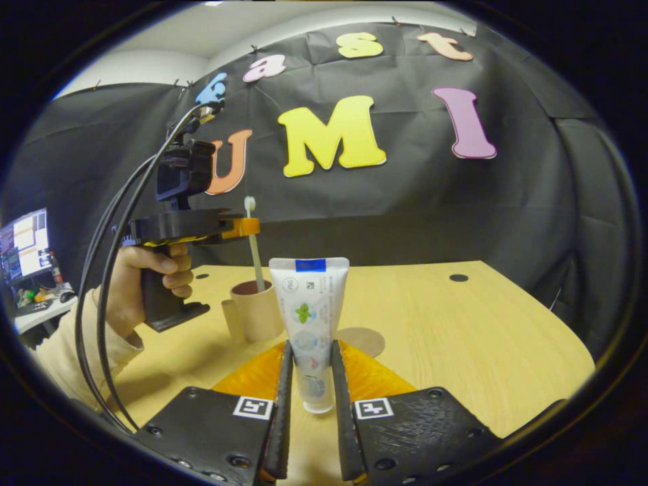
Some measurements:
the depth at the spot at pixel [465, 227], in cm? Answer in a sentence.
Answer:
In this image, the depth of the spot at pixel [465, 227] is roughly 52.8 cm.
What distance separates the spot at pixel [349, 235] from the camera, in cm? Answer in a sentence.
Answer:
The distance between the lens and the spot at pixel [349, 235] is 63.4 cm.
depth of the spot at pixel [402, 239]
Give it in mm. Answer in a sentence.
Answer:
The distance from the camera to the spot at pixel [402, 239] is 594 mm.
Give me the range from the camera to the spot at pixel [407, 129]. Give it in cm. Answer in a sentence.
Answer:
From where the picture was taken, the spot at pixel [407, 129] is about 54.2 cm away.
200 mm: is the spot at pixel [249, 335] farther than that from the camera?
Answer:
Yes.
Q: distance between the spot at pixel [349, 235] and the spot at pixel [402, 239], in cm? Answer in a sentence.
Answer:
The distance of the spot at pixel [349, 235] from the spot at pixel [402, 239] is about 15.6 cm.
